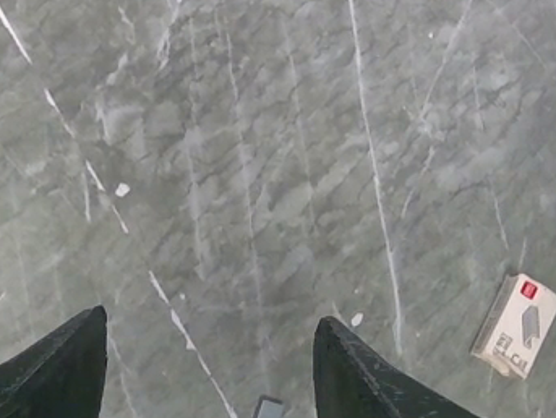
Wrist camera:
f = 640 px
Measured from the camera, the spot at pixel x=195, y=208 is 32.4 cm away.
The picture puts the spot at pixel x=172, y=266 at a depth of 31.6 cm.
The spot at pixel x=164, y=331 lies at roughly 31.1 cm from the camera.
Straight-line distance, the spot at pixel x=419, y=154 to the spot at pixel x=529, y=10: 12.4 cm.
